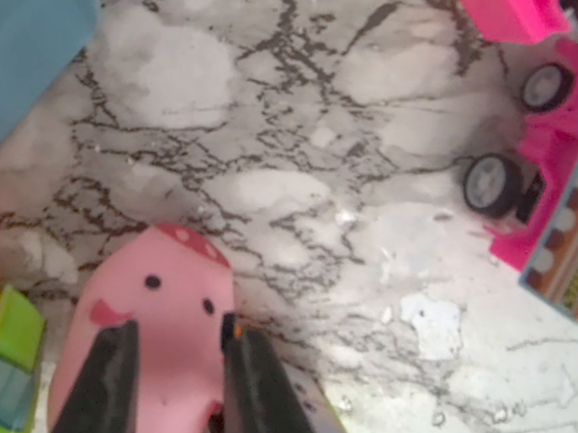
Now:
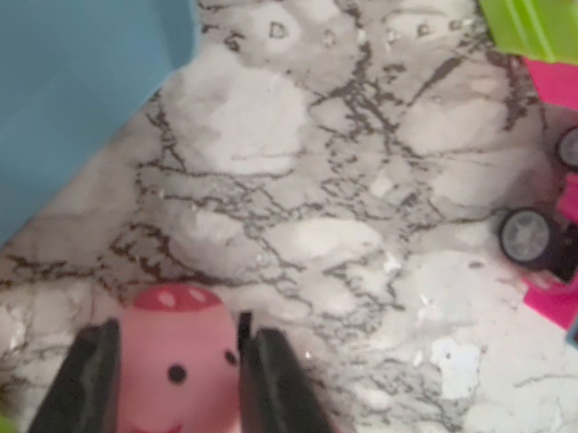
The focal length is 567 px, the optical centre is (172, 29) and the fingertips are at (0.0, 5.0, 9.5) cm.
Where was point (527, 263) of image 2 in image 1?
[487, 210]
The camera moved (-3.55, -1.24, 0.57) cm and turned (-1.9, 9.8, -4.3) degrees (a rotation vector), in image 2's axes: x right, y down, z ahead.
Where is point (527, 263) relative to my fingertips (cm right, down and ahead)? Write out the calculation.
Match in image 1: (487, 210)
Lens distortion: small
With the camera's turn undone = (487, 210) rotated by (1.9, -9.8, 4.3) degrees = (356, 195)
Disparity in x = 356 − 527 = -171 px
Pixels from centre = 356 − 172 = 184 px
Depth = (focal length × move right − pixels from centre × move ahead) ÷ disparity = (567 × (-3.55) − 184 × 0.57) ÷ (-171) = (-2012.85 − 104.88) ÷ (-171) = -2117.73 ÷ (-171) = 12.4 cm
Right of the camera ≈ 7.8 cm
Down from the camera ≈ 4.8 cm
From the fingertips = (right, down, depth) − fingertips = (7.8, 4.8, 12.4) − (0.0, 5.0, 9.5) = (7.8, -0.2, 2.9) cm
Between the fingers? no
